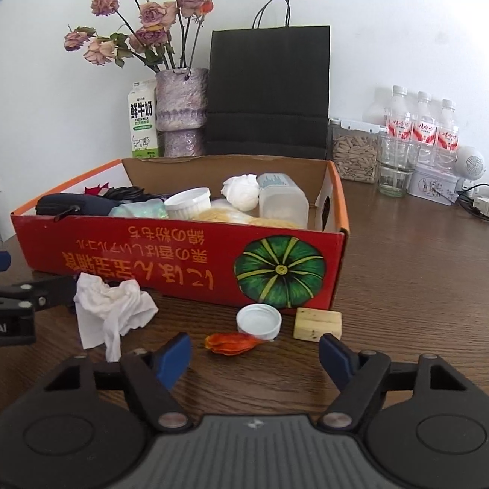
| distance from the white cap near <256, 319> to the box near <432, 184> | 48.1 cm |
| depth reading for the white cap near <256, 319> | 18.8 cm |
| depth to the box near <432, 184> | 45.2 cm |
